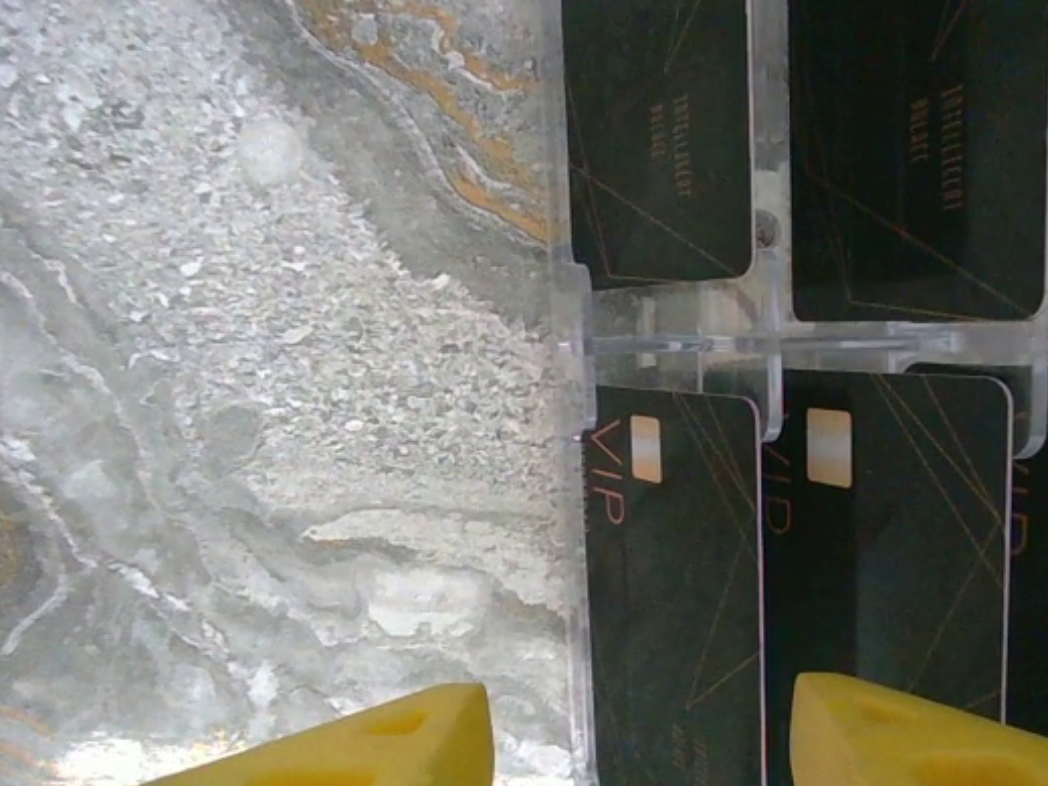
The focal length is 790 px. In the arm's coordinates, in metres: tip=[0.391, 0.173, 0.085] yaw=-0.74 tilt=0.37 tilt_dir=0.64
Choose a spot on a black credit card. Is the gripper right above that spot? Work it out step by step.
Black credit card: pixel (921, 43)
Going straight down, the gripper lands at: (622, 599)
Error right in the picture ~ 0.038 m
Error up in the picture ~ 0.082 m
Picture right, in the arm's axes = (cos(yaw), sin(yaw)) = (cos(-0.74), sin(-0.74)) = (0.738, -0.674)
Picture up, in the arm's axes = (-sin(yaw), cos(yaw)) = (0.674, 0.738)
Move = error right * picture right + error up * picture up = 0.038 * (0.738, -0.674) + 0.082 * (0.674, 0.738) = (0.083, 0.035) m
New position = tip + move = (0.391, 0.173) + (0.083, 0.035) = (0.474, 0.208) m
Length of the move = sqrt(0.083**2 + 0.035**2) = 0.090 m
Lined up (within 0.02 m)? 0.090 >= 0.02, so no
